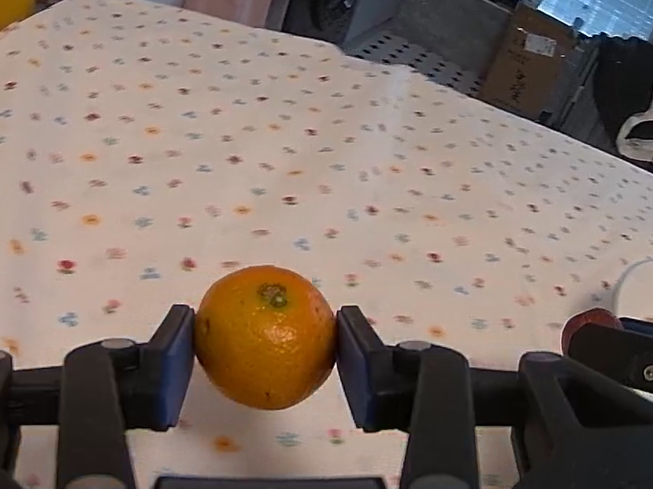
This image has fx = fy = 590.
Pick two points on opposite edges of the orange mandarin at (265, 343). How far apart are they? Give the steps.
Real size: about 3.7 cm
Edges: (265, 265), (265, 410)
Size in pixels = 410 - 265 = 145 px
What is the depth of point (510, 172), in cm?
43.0
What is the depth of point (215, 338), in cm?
13.8
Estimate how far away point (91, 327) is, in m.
0.225
